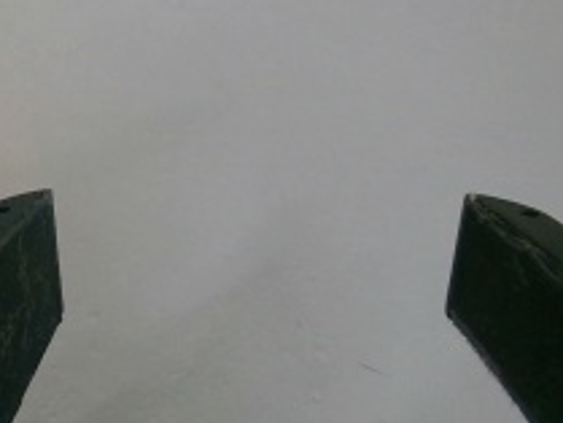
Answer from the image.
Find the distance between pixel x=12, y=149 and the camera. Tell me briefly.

Pixel x=12, y=149 has a depth from the camera of 177 millimeters.

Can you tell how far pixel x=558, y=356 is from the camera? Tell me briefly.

The camera sees pixel x=558, y=356 at a depth of 84 millimeters.

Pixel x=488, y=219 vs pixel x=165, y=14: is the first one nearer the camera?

Yes

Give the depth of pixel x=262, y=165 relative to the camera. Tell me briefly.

Judging by eye, pixel x=262, y=165 is 195 millimeters from the camera.

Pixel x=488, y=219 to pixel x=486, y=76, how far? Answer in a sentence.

The real-world distance between pixel x=488, y=219 and pixel x=486, y=76 is approximately 159 millimeters.

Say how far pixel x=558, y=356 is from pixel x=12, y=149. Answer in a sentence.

The segment joining pixel x=558, y=356 and pixel x=12, y=149 has a length of 159 millimeters.

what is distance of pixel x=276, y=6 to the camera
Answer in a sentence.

From where the picture was taken, pixel x=276, y=6 is about 243 millimeters away.

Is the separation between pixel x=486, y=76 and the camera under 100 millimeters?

No

